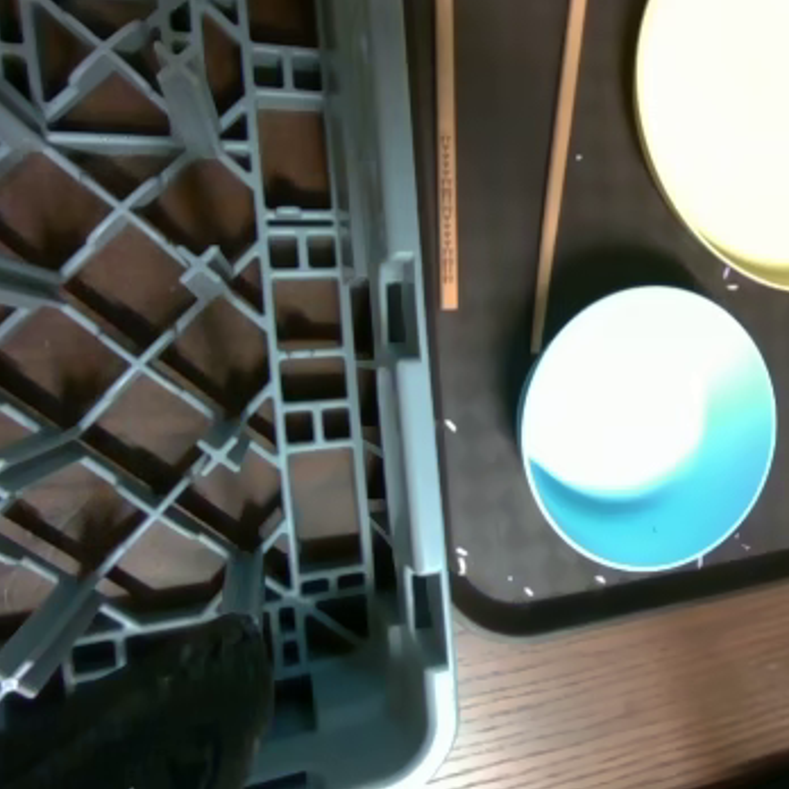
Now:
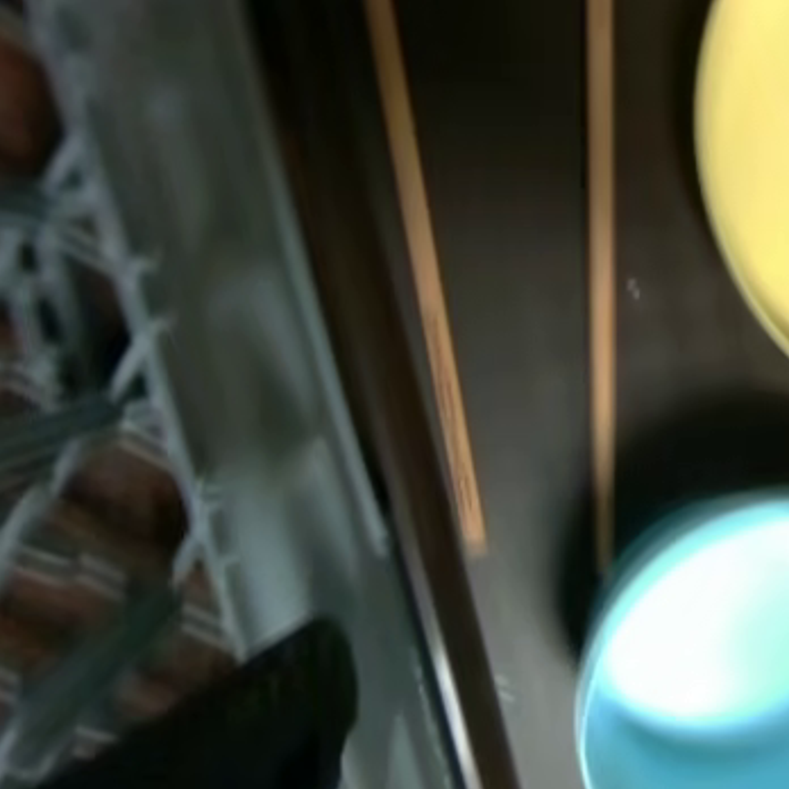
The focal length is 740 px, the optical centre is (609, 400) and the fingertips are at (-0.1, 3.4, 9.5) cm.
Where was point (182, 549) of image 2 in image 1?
[245, 257]
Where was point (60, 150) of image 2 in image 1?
out of view
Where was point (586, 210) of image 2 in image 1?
[556, 99]
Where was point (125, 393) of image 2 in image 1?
[228, 129]
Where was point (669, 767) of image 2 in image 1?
[586, 516]
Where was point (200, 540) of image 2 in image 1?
[260, 253]
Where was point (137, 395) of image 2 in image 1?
[236, 137]
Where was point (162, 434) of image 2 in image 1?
[249, 168]
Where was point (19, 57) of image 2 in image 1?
out of view
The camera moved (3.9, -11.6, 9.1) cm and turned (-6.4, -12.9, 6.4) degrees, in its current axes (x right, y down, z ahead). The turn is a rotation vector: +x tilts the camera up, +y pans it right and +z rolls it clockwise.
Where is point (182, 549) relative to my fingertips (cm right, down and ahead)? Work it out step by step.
Same point in image 1: (245, 257)
Lens distortion: small
With the camera's turn undone = (245, 257) rotated by (6.4, 12.9, -6.4) degrees = (411, 215)
Shift in y = 215 - 549 = -334 px
Pixels from centre = 215 - 400 = -185 px
Depth = (focal length * move down - pixels from centre * move ahead) / shift = (740 * (-11.6) - (-185) * 9.1) / (-334) = (-8584 - (-1683.5)) / (-334) = -6900.5 / (-334) = 20.7 cm
Right of the camera: about -12.1 cm
Down from the camera: about 4.2 cm
Offset = (right, down, depth) - fingertips = (-12.1, 4.2, 20.7) - (-0.1, 3.4, 9.5) = (-12.0, 0.8, 11.2) cm
Would the fingertips close on that exact spot? no
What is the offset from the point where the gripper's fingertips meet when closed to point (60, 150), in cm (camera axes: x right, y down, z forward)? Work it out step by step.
Same point in image 1: out of view, so can't triangulate
Depth by eye: about 18.6 cm
Right of the camera: about -14.0 cm
Down from the camera: about -6.4 cm
Offset = (right, down, depth) - fingertips = (-14.0, -6.4, 18.6) - (-0.1, 3.4, 9.5) = (-13.9, -9.8, 9.1) cm
Would the fingertips close on that exact spot? no
